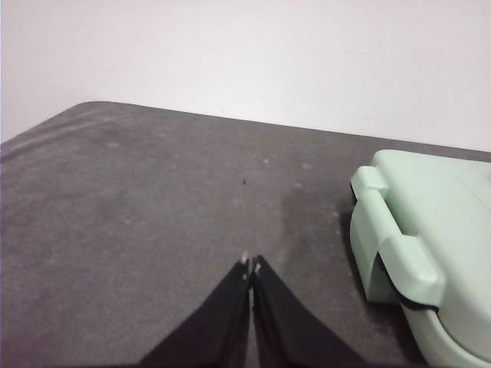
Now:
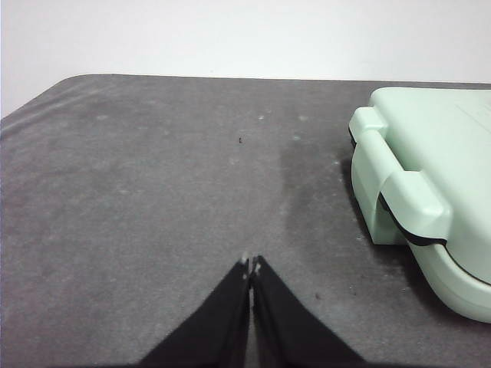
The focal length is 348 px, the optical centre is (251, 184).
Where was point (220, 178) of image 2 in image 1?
[222, 217]
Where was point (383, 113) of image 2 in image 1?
[385, 174]
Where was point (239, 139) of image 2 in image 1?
[244, 180]
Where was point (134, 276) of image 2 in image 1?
[130, 310]
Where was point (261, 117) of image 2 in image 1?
[266, 161]
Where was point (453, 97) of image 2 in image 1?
[450, 166]
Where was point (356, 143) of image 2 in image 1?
[357, 200]
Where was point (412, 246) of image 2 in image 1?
[405, 309]
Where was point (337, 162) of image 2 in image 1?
[336, 214]
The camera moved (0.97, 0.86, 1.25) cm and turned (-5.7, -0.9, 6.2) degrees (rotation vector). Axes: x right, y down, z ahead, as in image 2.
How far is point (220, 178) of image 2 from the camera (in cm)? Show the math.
Match in image 1: (222, 217)
Lens distortion: small
Corrected for the turn = (222, 217) rotated by (5.7, 0.9, -6.2) degrees = (229, 185)
Parallax in x = 229 - 220 = 9 px, too small to triangulate
Estimated depth ~ 38.3 cm
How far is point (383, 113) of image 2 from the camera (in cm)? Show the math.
Match in image 1: (385, 174)
Lens distortion: small
Corrected for the turn = (385, 174) rotated by (5.7, 0.9, -6.2) degrees = (389, 124)
Parallax in y = 124 - 113 = 11 px
Pixels from centre = 124 - 184 = -60 px
Depth = (focal length * move down - pixels from centre * move ahead) / parallax = (348 * 0.86 - (-60) * 1.25) / 11 = (299.28 - (-75)) / 11 = 374.28 / 11 = 34.0 cm
